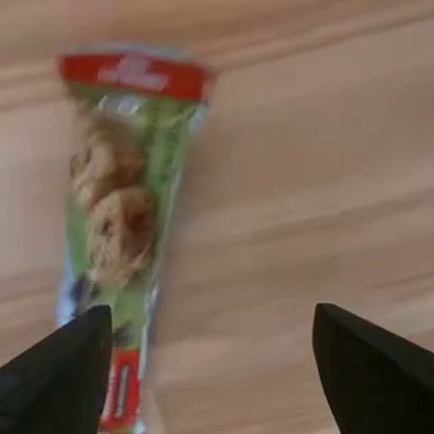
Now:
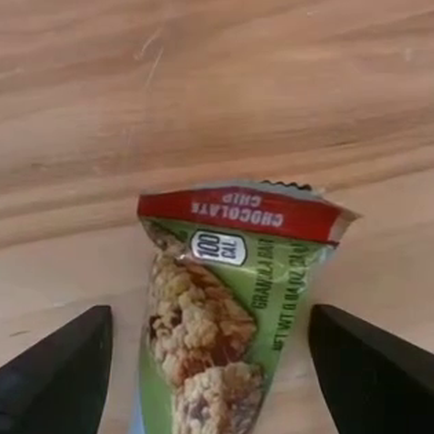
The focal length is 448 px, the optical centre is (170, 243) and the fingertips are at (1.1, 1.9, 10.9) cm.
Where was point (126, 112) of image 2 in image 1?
[64, 6]
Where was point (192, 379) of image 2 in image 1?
[99, 204]
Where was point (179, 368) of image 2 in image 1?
[90, 196]
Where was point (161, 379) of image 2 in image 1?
[79, 208]
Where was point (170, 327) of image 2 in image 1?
[84, 164]
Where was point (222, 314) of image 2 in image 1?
[121, 151]
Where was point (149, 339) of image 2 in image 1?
[70, 177]
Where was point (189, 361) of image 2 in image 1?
[97, 190]
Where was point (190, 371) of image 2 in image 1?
[98, 197]
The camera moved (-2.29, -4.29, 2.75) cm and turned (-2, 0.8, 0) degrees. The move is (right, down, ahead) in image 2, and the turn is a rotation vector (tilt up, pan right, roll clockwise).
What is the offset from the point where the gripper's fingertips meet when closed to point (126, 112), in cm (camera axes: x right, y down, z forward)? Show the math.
Same point in image 1: (64, 6)
Lens distortion: small
With the camera's turn undone = (64, 6) rotated by (2, -0.8, 0) degrees = (55, -15)
Shift in y = -15 - 112 = -127 px
Pixels from centre = -15 - 243 = -258 px
Depth = (focal length * move down - pixels from centre * move ahead) / shift = (448 * (-4.29) - (-258) * 2.75) / (-127) = (-1921.92 - (-709.5)) / (-127) = -1212.42 / (-127) = 9.5 cm
Right of the camera = (x - centre x) * depth / focal length = (126 - 170) * 9.5 / 448 = -0.9 cm
Down from the camera = (y - centre y) * depth / focal length = (112 - 243) * 9.5 / 448 = -2.8 cm
Offset = (right, down, depth) - fingertips = (-0.9, -2.8, 9.5) - (1.1, 1.9, 10.9) = (-2.0, -4.7, -1.4) cm
Between the fingers? no
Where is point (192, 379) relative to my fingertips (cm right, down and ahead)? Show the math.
Same point in image 1: (99, 204)
Lens distortion: small
With the camera's turn undone = (99, 204) rotated by (2, -0.8, 0) degrees = (92, 188)
Shift in y = 188 - 379 = -191 px
Pixels from centre = 188 - 243 = -55 px
Depth = (focal length * move down - pixels from centre * move ahead) / shift = (448 * (-4.29) - (-55) * 2.75) / (-191) = (-1921.92 - (-151.25)) / (-191) = -1770.67 / (-191) = 9.3 cm
Right of the camera = (x - centre x) * depth / focal length = (192 - 170) * 9.3 / 448 = 0.5 cm
Down from the camera = (y - centre y) * depth / focal length = (379 - 243) * 9.3 / 448 = 2.8 cm
Offset = (right, down, depth) - fingertips = (0.5, 2.8, 9.3) - (1.1, 1.9, 10.9) = (-0.6, 0.9, -1.6) cm
Between the fingers? yes
